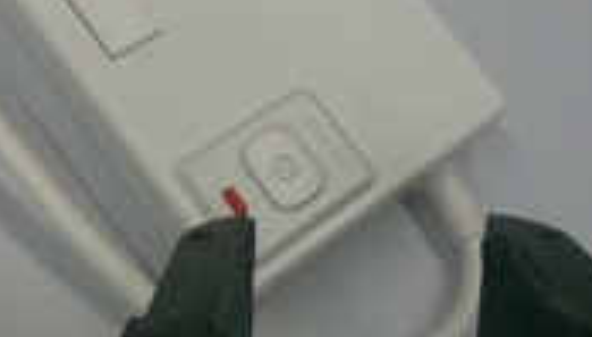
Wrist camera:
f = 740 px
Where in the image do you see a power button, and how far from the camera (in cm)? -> (287, 168), 16.6 cm
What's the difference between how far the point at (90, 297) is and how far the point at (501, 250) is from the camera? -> 7.9 cm.
